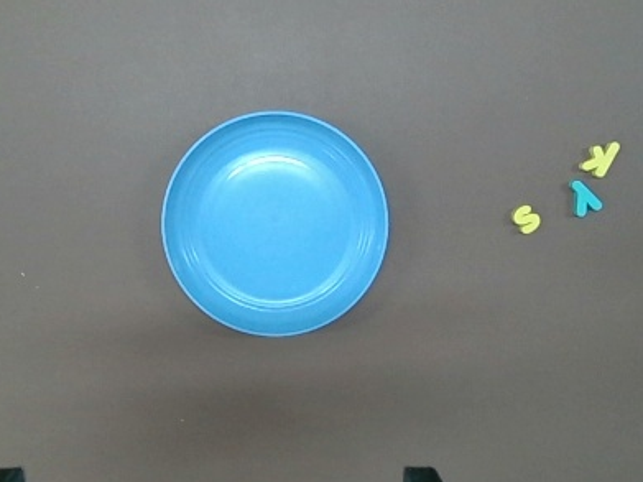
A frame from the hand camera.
Distance from the blue plate seen at (x=273, y=222) to the point at (x=533, y=43)? Round it. Write "skip" for anything that's not in the picture.
28 centimetres

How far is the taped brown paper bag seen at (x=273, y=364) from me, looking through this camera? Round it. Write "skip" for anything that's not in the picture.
skip

If I'm looking through this camera, how far away is the point at (x=188, y=71)? Round it.
55 centimetres

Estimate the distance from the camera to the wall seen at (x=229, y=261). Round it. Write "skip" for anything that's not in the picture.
skip

